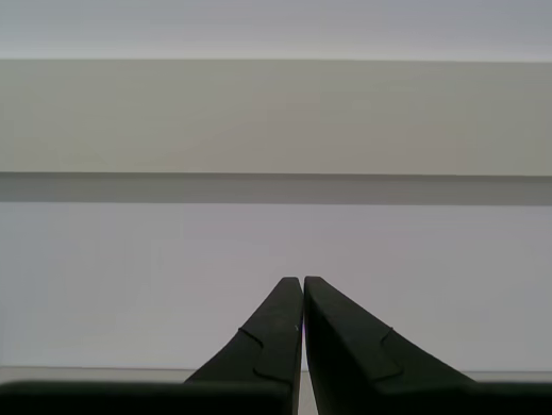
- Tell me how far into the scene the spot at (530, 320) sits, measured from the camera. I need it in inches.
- It's 22.8 in away.
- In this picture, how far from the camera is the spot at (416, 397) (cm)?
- That's 4.5 cm.
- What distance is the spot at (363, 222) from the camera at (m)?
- The depth is 0.523 m.
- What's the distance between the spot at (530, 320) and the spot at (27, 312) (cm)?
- Roughly 68.8 cm.
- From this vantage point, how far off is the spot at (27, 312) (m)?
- The spot at (27, 312) sits about 0.541 m away.
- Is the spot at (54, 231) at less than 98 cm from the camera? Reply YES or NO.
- YES.
